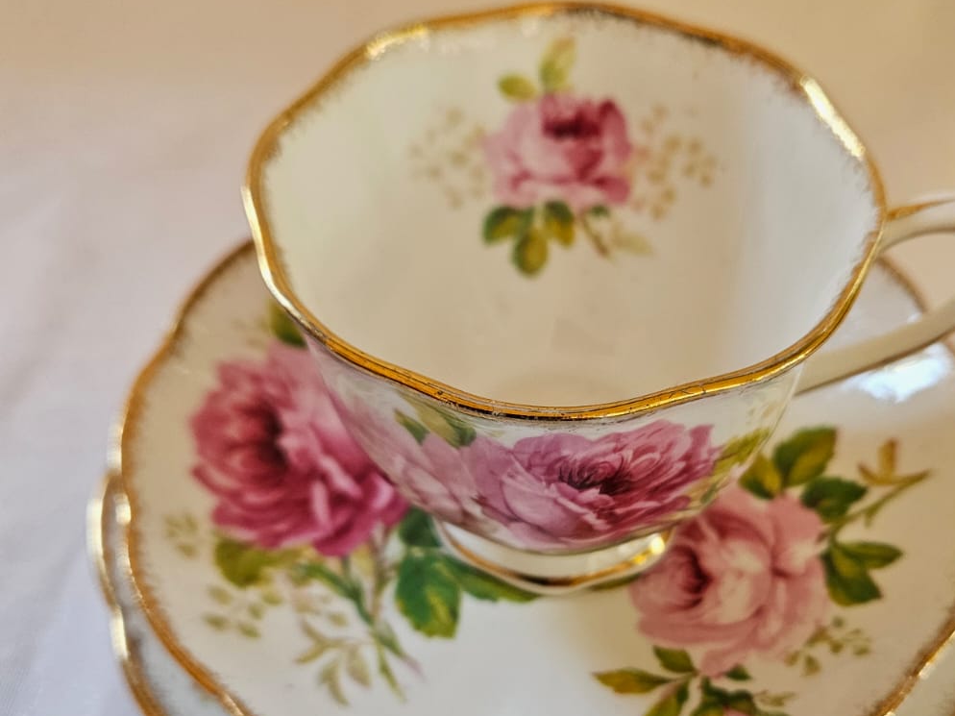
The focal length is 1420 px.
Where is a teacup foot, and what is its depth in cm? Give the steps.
Location: (557, 565)
Endpoints: (446, 547), (655, 562)
Span in the image = √((655 - 446)² + (562 - 547)²) = 210 px
Physical span ≈ 3.4 cm
Depth = focal length × physical span / span in the image = 1420 × 3.4 / 210 = 23.0 cm
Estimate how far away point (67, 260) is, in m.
0.295
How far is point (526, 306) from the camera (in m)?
0.284
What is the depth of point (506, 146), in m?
0.267
